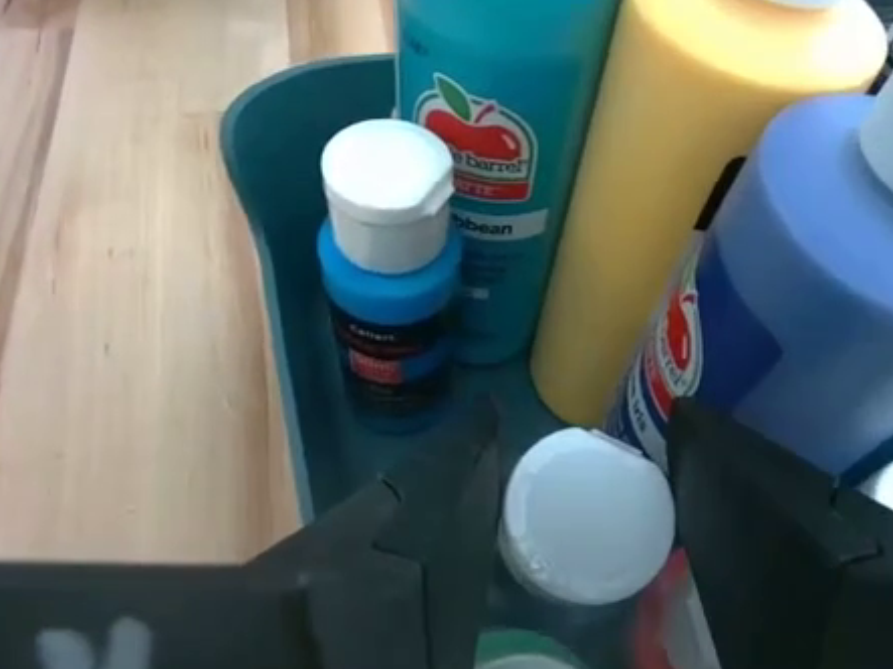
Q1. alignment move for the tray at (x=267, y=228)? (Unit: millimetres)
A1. 86 millimetres to the left and 24 millimetres up.

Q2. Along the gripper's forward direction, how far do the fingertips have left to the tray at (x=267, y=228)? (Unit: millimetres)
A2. Around 89 millimetres forward.

